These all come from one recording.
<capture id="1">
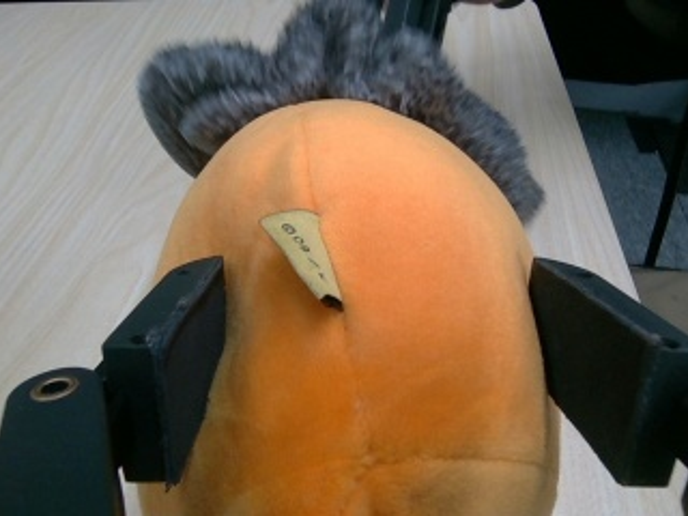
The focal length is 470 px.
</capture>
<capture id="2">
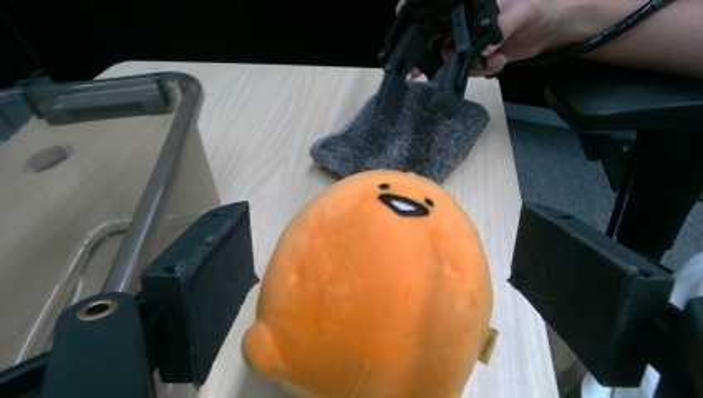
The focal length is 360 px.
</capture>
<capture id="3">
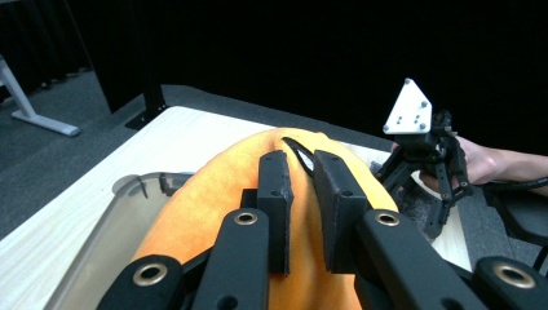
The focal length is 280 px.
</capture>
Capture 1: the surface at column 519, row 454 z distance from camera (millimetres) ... 77
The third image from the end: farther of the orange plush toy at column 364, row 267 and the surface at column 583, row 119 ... surface at column 583, row 119
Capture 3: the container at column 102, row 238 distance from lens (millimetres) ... 242
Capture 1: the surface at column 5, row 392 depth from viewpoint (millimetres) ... 188
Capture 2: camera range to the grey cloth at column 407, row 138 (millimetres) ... 333
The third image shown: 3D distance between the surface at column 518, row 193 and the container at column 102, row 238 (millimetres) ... 529
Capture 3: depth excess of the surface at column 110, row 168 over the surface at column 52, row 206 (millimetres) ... 68
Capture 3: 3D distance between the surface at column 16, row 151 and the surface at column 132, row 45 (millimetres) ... 887
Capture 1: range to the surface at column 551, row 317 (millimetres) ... 89
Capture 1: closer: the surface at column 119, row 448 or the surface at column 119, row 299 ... surface at column 119, row 448
